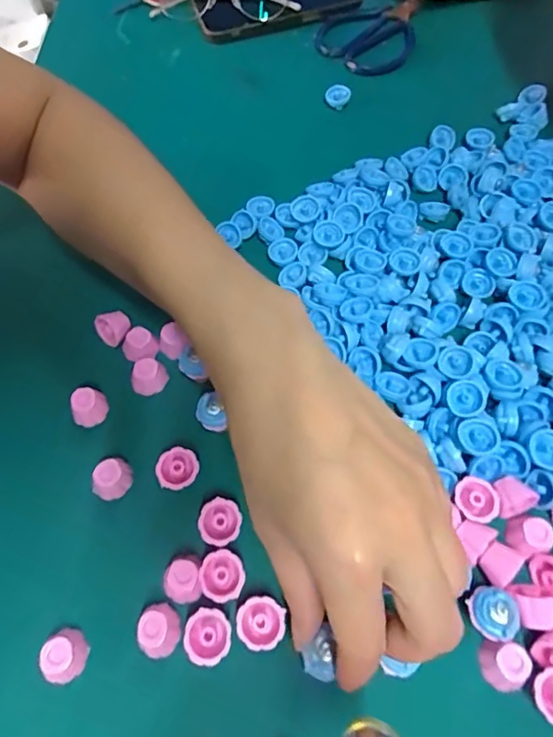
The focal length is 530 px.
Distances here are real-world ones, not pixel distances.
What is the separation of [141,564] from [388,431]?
0.144m

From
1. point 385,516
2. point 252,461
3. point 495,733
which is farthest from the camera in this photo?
point 495,733

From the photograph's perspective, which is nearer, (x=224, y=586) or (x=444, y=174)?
(x=224, y=586)

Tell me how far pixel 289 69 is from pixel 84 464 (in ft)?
1.194

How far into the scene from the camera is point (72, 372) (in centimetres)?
31.6

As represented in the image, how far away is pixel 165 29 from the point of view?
447 millimetres

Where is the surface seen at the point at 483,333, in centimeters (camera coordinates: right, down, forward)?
(11.8, -2.1, 31.2)

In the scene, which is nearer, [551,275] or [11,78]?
[11,78]

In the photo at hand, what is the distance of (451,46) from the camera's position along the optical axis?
17.30 inches

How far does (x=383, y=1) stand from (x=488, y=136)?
0.627 feet

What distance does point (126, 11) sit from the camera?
0.455 metres

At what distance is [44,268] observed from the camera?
0.340 metres

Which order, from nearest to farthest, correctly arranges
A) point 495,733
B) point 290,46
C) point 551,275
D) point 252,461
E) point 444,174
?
point 252,461, point 495,733, point 551,275, point 444,174, point 290,46

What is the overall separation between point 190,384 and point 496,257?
0.660 ft

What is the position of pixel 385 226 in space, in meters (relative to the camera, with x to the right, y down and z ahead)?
(0.069, -0.091, 0.338)

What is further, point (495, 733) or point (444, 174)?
point (444, 174)

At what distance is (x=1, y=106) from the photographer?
251mm

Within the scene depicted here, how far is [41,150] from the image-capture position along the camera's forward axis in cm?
27.3

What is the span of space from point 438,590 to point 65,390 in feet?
0.742

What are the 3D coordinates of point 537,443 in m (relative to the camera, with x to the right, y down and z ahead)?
(0.132, 0.037, 0.283)

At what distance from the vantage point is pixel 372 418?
0.207m

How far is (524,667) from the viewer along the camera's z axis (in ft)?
0.798

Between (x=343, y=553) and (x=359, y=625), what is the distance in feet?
0.083
